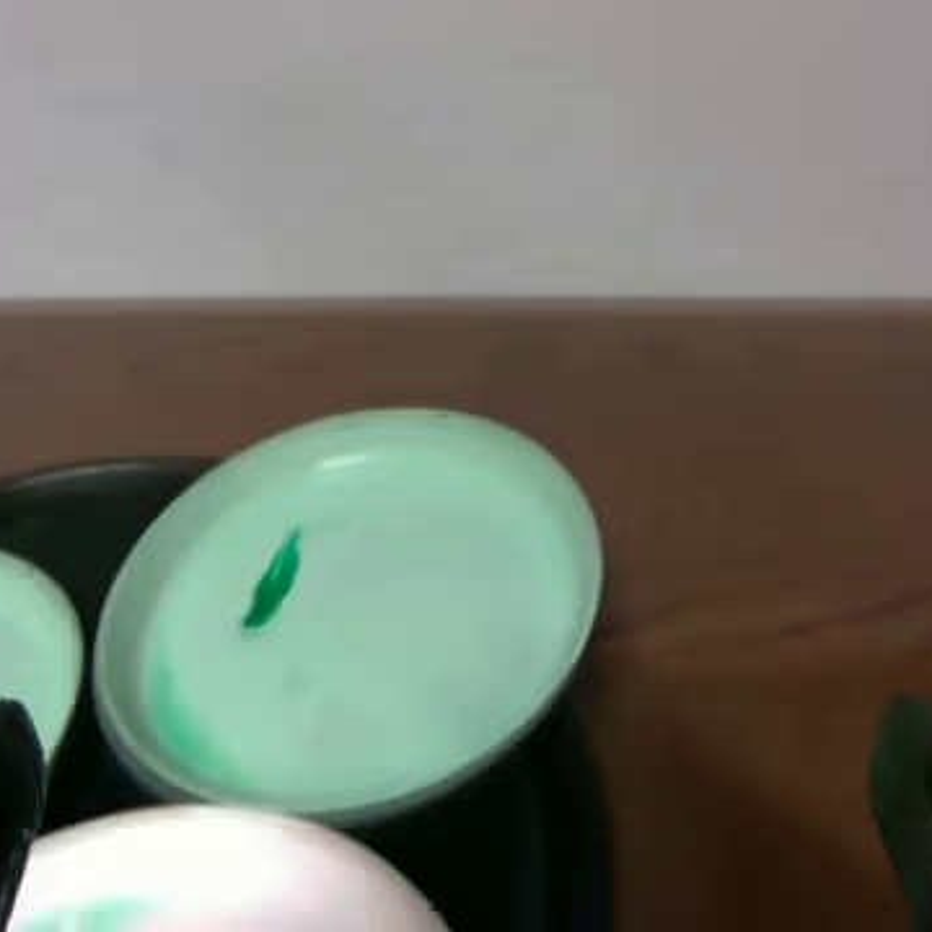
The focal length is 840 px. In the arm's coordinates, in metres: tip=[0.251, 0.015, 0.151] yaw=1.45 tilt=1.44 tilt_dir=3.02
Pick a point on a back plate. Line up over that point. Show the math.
Back plate: pixel (358, 609)
Where the gripper would land: below the image
Gap right in the image ≈ -0.040 m
Gap up in the image ≈ 0.188 m
Image right, in the arm's axes = (cos(yaw), sin(yaw)) = (cos(1.45), sin(1.45)) = (0.121, 0.993)
Image up, in the arm's axes = (-sin(yaw), cos(yaw)) = (-0.993, 0.121)
Move = gap right × image right + gap up × image up = -0.040 × (0.121, 0.993) + 0.188 × (-0.993, 0.121) = (-0.192, -0.017) m
New position = tip + move = (0.251, 0.015) + (-0.192, -0.017) = (0.059, -0.002) m
Length of the move = √((-0.192)² + (-0.017)²) = 0.193 m
Lined up to begin with (within 0.02 m)? 0.193 ≥ 0.02, so no
